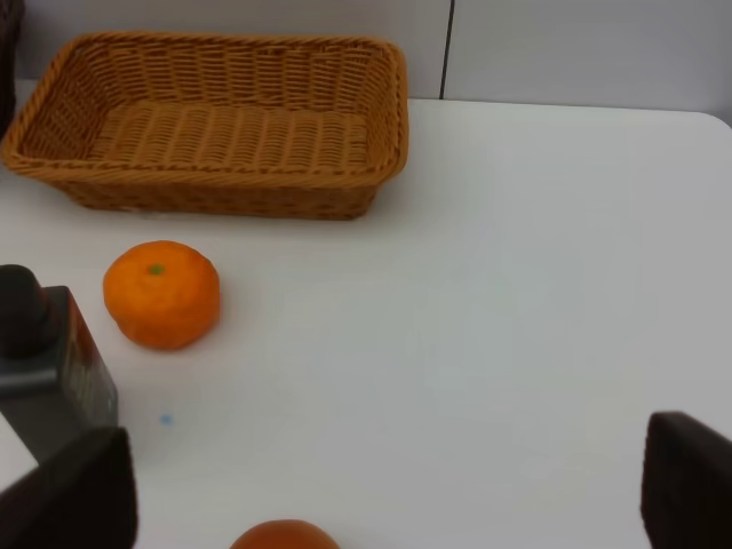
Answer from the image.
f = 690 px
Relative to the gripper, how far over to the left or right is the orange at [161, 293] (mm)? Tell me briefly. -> Should be 131 mm left.
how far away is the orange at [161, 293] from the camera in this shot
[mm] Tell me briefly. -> Close to 434 mm.
